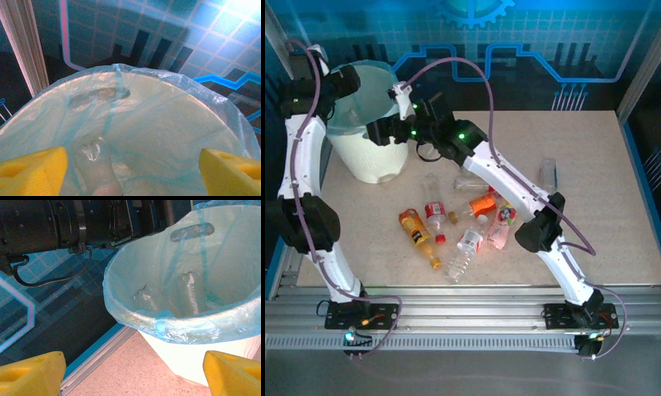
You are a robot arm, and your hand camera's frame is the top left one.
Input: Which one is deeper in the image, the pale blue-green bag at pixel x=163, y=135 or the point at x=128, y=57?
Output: the point at x=128, y=57
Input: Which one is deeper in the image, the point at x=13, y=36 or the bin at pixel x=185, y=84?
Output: the point at x=13, y=36
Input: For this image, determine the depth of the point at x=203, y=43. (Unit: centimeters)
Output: 27.7 cm
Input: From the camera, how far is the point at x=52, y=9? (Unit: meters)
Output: 0.284 m
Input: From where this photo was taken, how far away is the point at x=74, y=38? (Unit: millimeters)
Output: 323 mm
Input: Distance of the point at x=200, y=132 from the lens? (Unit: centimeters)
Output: 21.2 cm
